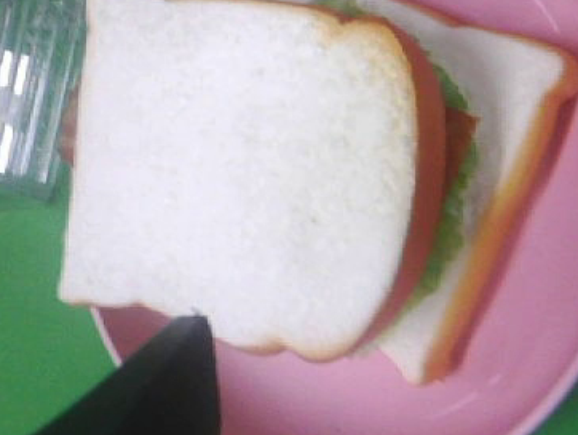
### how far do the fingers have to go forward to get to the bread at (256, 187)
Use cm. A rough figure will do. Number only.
12

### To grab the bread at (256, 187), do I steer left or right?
left

